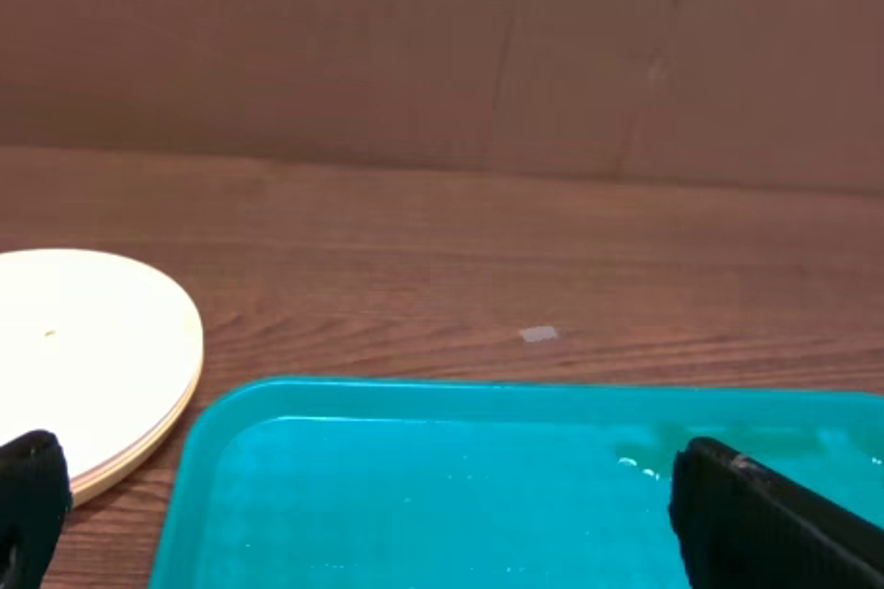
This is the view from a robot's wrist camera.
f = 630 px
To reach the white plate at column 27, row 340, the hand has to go left.
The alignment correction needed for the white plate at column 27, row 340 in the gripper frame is 18.7 centimeters to the left and 12.5 centimeters down.
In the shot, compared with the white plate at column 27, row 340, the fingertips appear lower.
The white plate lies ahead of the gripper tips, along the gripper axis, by 21.1 centimeters.
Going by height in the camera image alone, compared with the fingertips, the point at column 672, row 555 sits lower.
